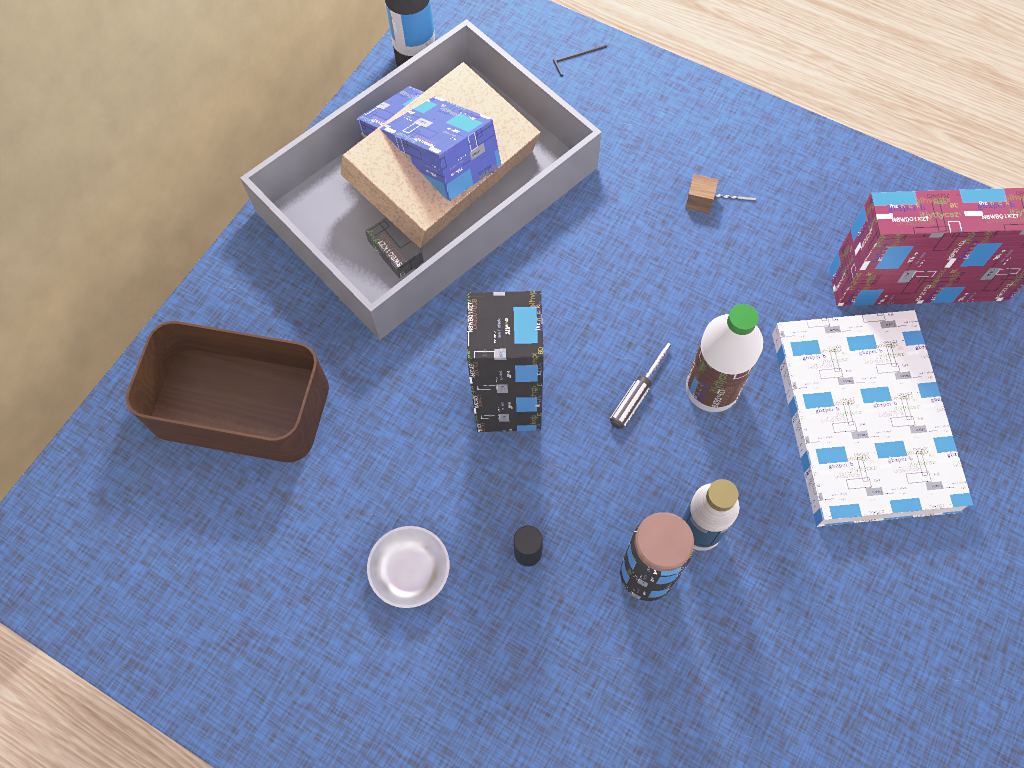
<question>how far away is the bottle seen at (712, 513) from the camera in this shot
(A) 57.3 centimeters
(B) 97.3 centimeters</question>
<answer>B</answer>
<question>Between the jar seen at (656, 556) and the box seen at (394, 247), which is at greater depth?
(A) the jar
(B) the box</question>
<answer>B</answer>
<question>Which is nearest the camera out of the point at (166, 593) and the block seen at (701, 193)?
(A) the block seen at (701, 193)
(B) the point at (166, 593)</question>
<answer>B</answer>
<question>The point at (687, 698) or the point at (473, 75), which one's closer?
(A) the point at (473, 75)
(B) the point at (687, 698)</question>
<answer>B</answer>
<question>Quick sanity check: the point at (264, 401) more than 60 centimeters out from the camera?
(A) Yes
(B) No</question>
<answer>A</answer>
